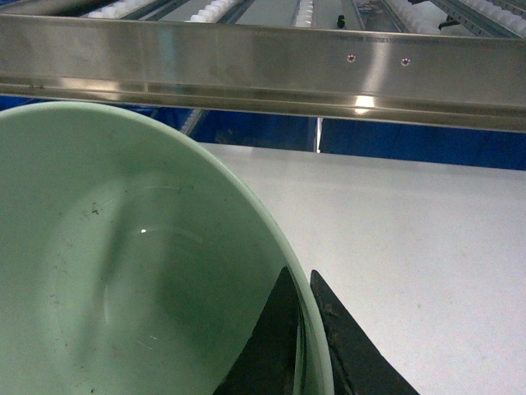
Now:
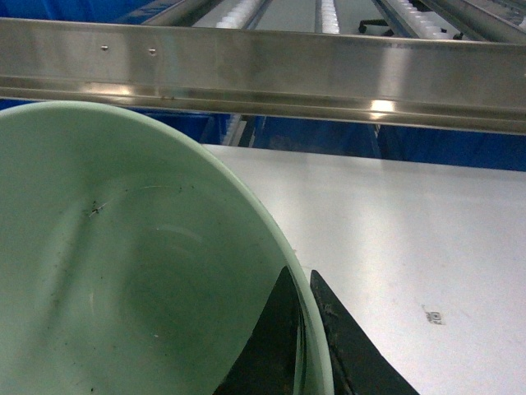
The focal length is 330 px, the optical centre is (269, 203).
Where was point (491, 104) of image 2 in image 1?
[322, 89]
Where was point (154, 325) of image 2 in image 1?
moved
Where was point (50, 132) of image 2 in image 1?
on the gripper
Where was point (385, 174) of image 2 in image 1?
[251, 161]
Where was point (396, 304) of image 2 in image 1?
hidden
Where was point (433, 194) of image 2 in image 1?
[291, 180]
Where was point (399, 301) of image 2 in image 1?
hidden
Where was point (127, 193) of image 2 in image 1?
moved
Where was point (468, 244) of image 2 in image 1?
[306, 229]
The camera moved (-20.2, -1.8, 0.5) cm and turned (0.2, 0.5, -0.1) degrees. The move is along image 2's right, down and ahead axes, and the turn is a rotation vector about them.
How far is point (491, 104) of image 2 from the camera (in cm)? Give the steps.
Same point in image 1: (322, 89)
Lens distortion: small
With the camera's turn undone = (322, 89) rotated by (-0.2, -0.5, 0.1) degrees = (319, 91)
Shift in x = 319 - 491 = -172 px
Pixels from centre = 319 - 269 = 50 px
Depth = (focal length * move right - pixels from centre * move ahead) / shift = (330 * (-20.2) - 50 * 0.5) / (-172) = (-6666 - 25) / (-172) = -6691 / (-172) = 38.9 cm
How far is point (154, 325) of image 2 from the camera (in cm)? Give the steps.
Same point in image 1: it moved, so can't triangulate
Depth by eye: about 11.5 cm
